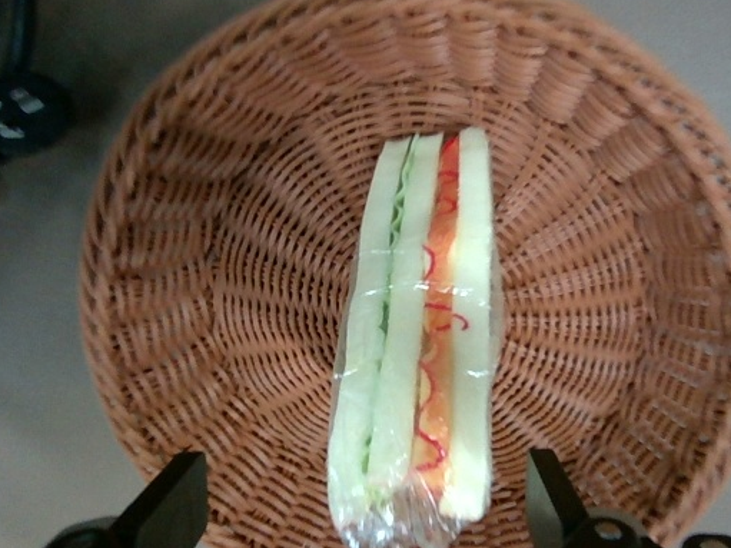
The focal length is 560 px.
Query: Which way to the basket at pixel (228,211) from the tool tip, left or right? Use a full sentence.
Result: To bring the tool in line with the basket at pixel (228,211), nudge it left.
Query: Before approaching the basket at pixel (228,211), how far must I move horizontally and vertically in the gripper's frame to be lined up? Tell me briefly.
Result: Move the gripper 0.090 m left and 0.049 m up.
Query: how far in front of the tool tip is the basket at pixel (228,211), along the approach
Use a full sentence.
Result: In the pointing direction, the distance still to close between the jaws and the basket at pixel (228,211) is 0.109 m.
